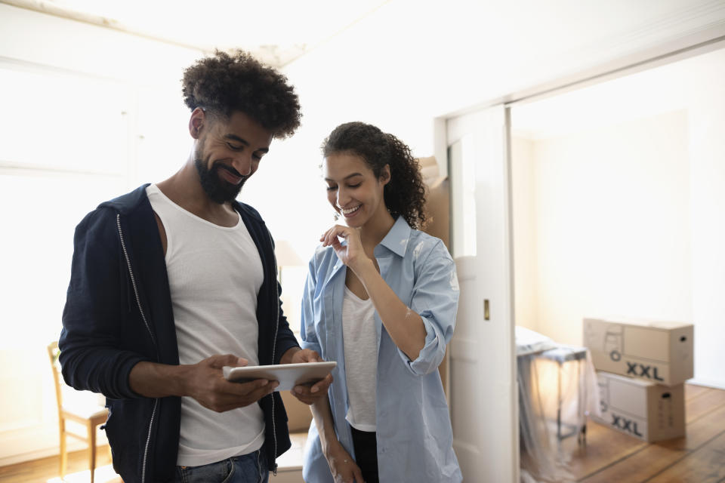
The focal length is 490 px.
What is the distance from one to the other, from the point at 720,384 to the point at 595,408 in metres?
2.33

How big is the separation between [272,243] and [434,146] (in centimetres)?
169

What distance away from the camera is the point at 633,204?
5645 millimetres

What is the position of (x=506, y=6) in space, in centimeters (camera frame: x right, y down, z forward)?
(68, -111, 232)

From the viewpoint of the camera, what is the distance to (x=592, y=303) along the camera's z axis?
19.6 ft

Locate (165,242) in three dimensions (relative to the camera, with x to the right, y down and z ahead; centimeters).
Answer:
(-42, 0, 104)

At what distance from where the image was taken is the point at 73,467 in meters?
3.35

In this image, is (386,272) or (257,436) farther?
(386,272)

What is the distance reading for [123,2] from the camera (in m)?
3.26

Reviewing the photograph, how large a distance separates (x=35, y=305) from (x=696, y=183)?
6.09 meters

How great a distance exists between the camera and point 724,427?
3.84 m

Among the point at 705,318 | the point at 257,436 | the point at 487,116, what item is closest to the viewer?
the point at 257,436

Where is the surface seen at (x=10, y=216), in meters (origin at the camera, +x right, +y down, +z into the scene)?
(-2.46, -0.17, 3.44)

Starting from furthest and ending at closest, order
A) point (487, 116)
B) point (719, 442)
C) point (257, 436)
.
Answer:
point (719, 442) → point (487, 116) → point (257, 436)

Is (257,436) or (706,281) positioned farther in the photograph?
(706,281)

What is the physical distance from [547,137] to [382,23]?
4098 millimetres

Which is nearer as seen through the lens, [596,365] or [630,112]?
[596,365]

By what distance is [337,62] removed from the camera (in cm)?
359

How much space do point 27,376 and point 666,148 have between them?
631cm

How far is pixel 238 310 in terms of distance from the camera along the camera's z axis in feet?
3.67

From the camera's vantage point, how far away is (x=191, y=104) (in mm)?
1205

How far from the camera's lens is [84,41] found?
3.56 metres

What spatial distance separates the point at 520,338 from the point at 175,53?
3.46 meters
